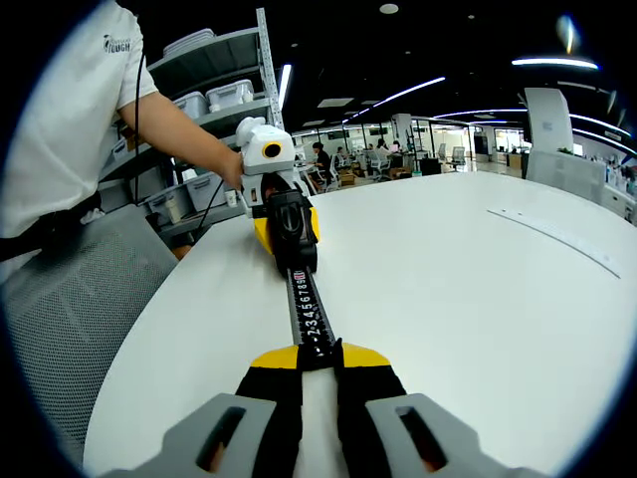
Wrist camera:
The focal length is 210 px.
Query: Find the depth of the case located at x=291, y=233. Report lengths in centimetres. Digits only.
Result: 21
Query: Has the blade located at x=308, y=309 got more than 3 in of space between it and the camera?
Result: Yes
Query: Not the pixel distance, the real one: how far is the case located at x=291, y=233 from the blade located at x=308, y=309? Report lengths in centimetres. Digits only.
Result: 8
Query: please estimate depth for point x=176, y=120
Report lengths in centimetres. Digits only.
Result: 25
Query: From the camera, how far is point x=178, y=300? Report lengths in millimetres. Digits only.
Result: 214
